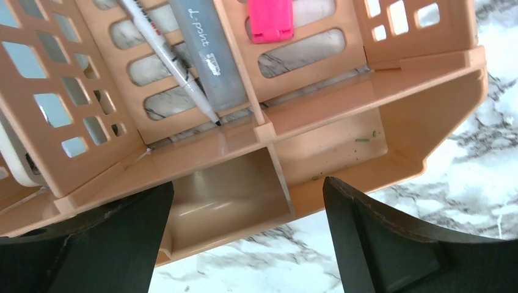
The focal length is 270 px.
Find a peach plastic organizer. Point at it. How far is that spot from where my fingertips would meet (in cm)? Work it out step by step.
Where the fingertips would meet: at (248, 183), depth ≈ 14.9 cm
Peach plastic organizer: at (358, 132), depth ≈ 18.8 cm
Ahead = object depth − fingertip depth = 18.8 − 14.9 = 3.9 cm
Right of the fingertips ≈ 7.6 cm
Down from the fingertips ≈ -3.1 cm
Distance = √(ahead² + right² + down²) = √(3.9² + 7.6² + (-3.1)²) = 9.1 cm
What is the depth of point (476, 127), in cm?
19.4
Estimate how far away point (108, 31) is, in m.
0.17
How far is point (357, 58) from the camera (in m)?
0.18
